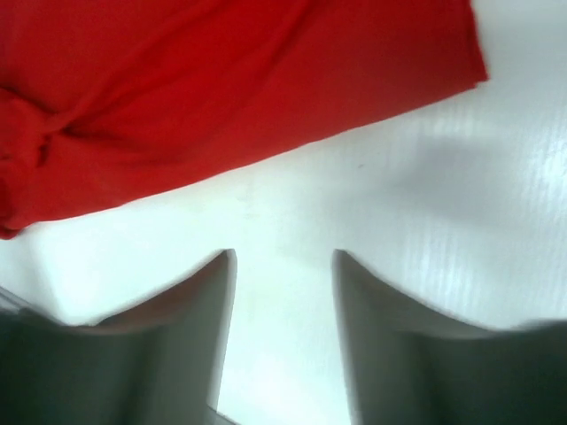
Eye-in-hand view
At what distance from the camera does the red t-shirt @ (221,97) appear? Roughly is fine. Estimated at 26 cm.
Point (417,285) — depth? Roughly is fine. Its depth is about 22 cm.
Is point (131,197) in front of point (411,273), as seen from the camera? nope
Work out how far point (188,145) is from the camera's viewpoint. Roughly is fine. Around 29 cm.
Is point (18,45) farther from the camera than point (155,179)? yep
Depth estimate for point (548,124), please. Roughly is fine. Somewhere near 17 cm.
